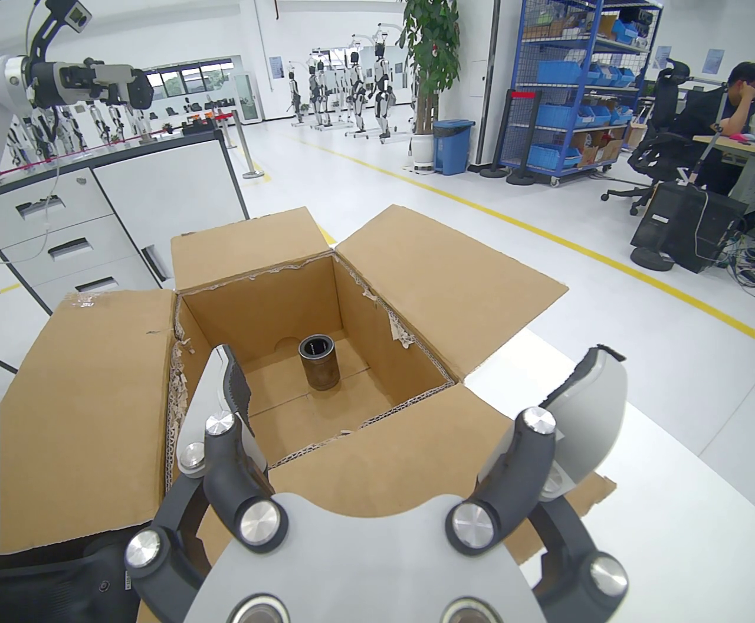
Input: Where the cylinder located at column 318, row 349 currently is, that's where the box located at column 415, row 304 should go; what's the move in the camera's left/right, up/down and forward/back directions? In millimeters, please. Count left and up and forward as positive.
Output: +127, -67, +127
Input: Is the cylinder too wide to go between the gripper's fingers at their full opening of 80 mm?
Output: Nope.
